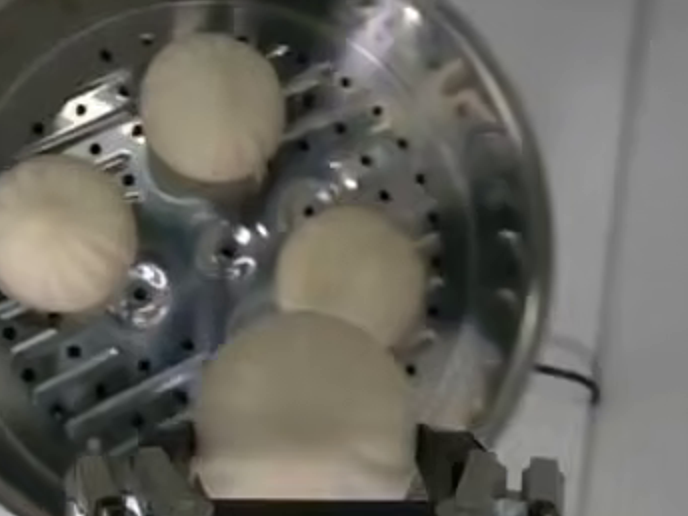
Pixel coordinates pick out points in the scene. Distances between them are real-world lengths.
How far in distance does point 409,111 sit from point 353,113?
3.2cm

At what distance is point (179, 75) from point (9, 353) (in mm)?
162

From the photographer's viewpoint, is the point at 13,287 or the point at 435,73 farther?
the point at 435,73

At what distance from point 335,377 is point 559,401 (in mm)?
366

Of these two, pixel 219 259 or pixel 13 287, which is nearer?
pixel 13 287

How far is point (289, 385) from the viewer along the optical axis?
0.720 feet

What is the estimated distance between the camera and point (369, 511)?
0.523 ft

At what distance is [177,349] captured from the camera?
1.084ft

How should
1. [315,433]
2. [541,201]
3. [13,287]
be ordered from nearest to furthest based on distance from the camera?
[315,433] → [13,287] → [541,201]

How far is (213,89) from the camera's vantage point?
316 millimetres

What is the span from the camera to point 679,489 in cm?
45.1

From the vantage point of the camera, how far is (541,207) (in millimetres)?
309

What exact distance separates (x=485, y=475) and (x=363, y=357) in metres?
0.064

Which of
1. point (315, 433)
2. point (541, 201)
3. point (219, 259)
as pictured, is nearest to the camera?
point (315, 433)

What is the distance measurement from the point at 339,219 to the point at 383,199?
0.056 metres

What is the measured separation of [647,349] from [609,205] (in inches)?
5.11

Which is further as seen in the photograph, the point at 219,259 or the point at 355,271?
the point at 219,259

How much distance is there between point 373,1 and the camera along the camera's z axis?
336mm

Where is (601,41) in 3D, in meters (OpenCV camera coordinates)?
(0.222, -0.189, 0.605)

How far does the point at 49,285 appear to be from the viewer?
281 millimetres

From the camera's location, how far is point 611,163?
0.588 meters

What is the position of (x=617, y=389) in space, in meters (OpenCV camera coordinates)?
(0.212, 0.103, 0.536)

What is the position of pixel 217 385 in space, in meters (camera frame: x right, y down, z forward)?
(-0.045, 0.044, 0.224)
